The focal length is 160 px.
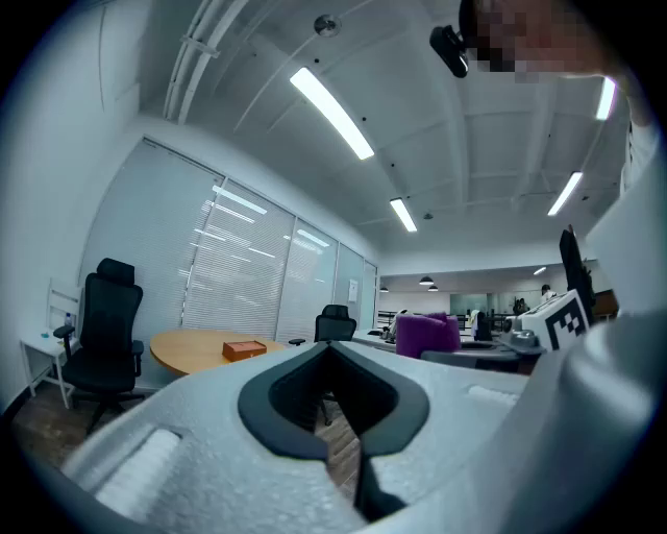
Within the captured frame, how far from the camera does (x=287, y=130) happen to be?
81.88 inches

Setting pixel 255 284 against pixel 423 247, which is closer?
pixel 255 284

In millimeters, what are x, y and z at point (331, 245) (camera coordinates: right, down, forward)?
(2, -369, 3061)

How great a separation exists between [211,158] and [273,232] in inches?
49.57

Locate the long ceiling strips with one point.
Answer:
(331, 99)

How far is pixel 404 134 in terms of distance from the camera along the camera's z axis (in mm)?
2030

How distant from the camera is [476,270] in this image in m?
3.308

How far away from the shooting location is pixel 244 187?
1753 millimetres

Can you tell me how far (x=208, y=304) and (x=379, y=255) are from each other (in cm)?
453.2

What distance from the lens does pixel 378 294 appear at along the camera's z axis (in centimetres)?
467.8

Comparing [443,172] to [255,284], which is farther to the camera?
[443,172]

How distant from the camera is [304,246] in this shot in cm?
251.6

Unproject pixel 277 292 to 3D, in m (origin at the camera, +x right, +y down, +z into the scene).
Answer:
(-0.738, 0.385, 2.068)

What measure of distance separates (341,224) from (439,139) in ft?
8.182

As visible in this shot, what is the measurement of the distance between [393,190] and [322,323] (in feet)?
9.989

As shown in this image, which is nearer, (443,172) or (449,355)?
(449,355)

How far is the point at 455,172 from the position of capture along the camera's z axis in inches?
96.00

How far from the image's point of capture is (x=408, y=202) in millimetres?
3625
